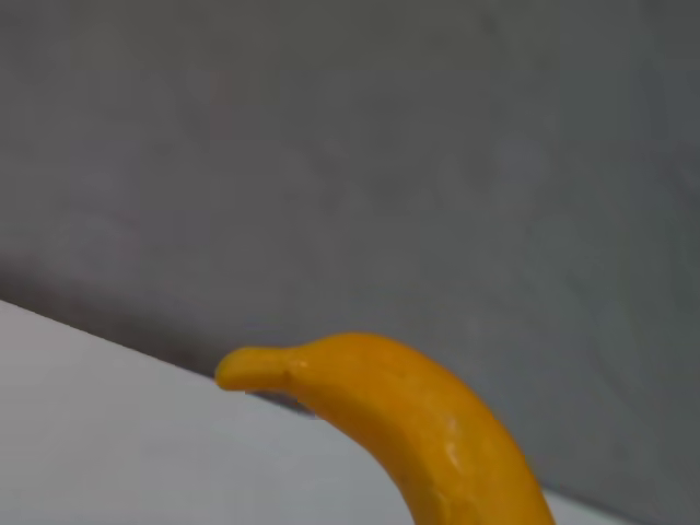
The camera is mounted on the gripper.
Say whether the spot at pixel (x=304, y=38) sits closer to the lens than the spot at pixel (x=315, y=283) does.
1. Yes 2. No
1. Yes
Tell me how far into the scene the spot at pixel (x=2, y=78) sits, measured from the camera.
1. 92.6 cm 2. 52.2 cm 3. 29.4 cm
2. 52.2 cm
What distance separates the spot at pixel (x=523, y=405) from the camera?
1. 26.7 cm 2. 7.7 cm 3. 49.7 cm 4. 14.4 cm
3. 49.7 cm
